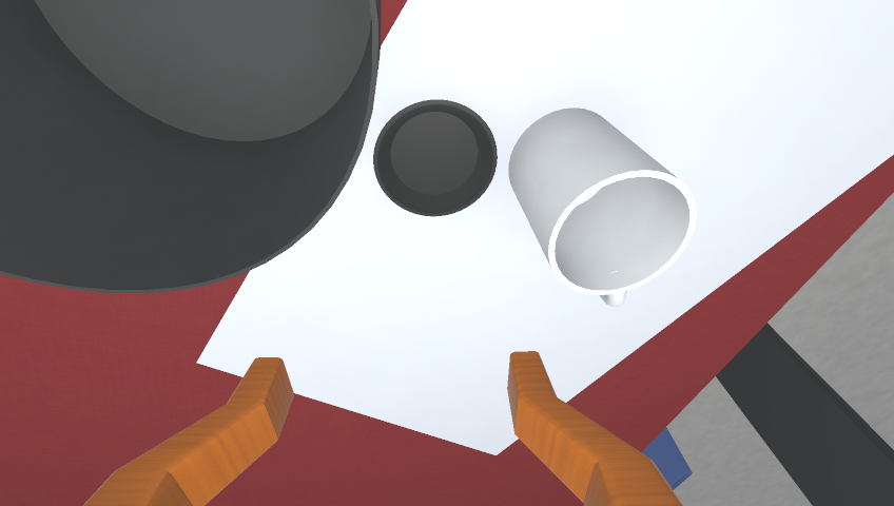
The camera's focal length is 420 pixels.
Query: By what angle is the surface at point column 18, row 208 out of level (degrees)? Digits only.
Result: 89
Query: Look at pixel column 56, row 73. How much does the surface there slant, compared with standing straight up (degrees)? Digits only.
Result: 5
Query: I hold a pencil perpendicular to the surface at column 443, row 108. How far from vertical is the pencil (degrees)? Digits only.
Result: 51
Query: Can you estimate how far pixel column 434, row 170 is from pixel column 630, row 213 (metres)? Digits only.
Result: 0.115
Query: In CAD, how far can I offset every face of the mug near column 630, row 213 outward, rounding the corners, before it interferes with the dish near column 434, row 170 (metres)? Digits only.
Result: 0.011
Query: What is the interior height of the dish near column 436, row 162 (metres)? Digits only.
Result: 0.010
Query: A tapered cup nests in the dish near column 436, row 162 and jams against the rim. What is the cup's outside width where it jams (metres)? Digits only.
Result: 0.065
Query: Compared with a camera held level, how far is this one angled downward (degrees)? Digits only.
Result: 54
